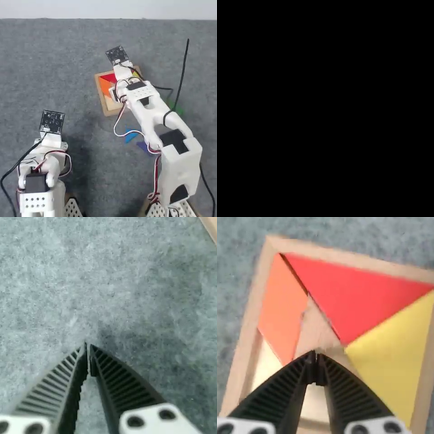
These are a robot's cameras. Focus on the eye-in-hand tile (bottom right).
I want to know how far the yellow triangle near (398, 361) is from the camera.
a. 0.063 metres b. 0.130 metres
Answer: b
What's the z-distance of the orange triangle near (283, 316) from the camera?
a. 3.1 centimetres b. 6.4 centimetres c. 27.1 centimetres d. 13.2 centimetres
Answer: d
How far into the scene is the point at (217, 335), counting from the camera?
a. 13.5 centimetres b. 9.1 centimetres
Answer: a
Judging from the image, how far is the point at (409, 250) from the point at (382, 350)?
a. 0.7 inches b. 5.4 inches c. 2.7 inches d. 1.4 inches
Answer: c
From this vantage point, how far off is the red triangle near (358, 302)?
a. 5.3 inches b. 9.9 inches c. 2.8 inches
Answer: a
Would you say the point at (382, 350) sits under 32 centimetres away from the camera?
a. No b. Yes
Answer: b
